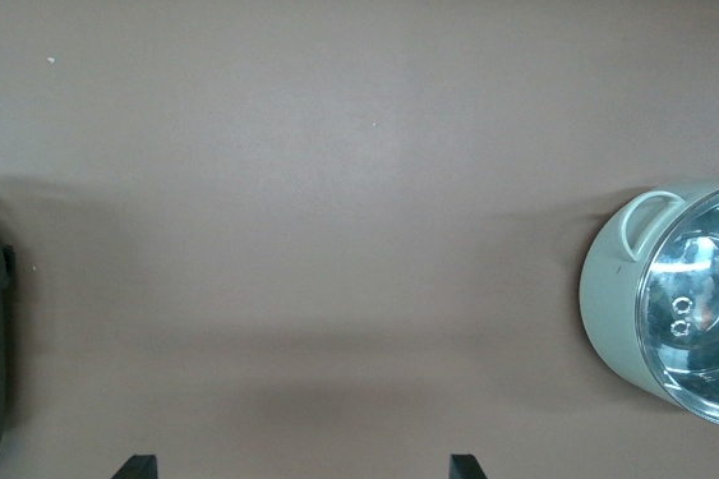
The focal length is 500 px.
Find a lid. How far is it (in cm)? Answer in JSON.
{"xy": [687, 305], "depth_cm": 55.7}
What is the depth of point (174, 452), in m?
0.621
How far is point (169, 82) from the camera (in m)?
0.572
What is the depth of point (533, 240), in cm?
58.8
